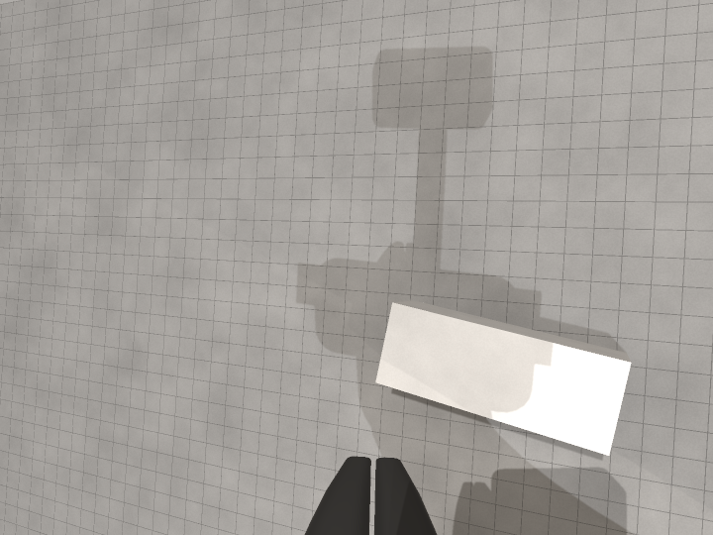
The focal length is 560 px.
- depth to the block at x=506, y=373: 28.9 cm
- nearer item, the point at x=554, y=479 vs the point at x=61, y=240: the point at x=554, y=479
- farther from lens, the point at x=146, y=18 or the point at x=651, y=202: the point at x=146, y=18
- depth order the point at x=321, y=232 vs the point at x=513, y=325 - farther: the point at x=321, y=232
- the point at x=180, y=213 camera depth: 42.3 cm
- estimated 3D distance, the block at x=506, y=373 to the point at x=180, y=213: 26.6 cm
